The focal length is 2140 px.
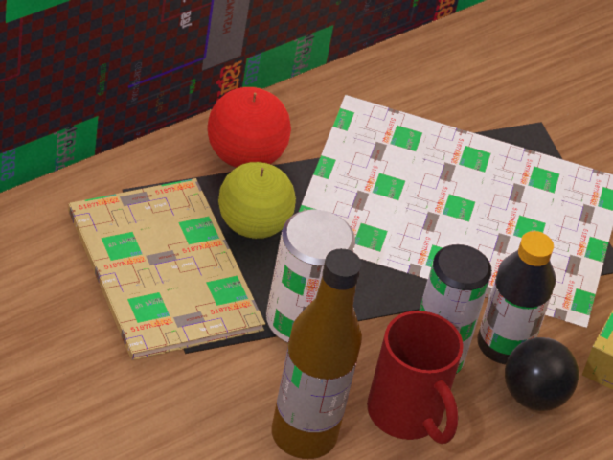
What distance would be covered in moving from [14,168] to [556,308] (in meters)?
0.737

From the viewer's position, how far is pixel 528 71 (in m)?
2.259

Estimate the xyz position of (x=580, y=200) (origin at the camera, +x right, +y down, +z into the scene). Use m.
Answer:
(0.275, -0.029, 2.139)

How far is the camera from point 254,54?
260.4cm

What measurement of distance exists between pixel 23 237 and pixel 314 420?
35.8cm

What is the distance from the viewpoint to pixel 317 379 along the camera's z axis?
1.799 m

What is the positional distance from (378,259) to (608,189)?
26.7cm

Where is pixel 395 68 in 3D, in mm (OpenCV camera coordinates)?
(93, -169, 2234)

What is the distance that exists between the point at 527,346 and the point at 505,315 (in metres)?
0.036

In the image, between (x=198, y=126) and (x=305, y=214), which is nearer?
(x=305, y=214)

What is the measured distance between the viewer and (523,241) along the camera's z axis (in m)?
1.899

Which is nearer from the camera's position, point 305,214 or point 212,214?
point 305,214

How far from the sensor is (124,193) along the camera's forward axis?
2.047m

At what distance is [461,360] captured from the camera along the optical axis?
76.85 inches

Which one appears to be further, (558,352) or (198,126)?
(198,126)

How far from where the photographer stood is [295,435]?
6.104ft

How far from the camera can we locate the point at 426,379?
1.847 metres
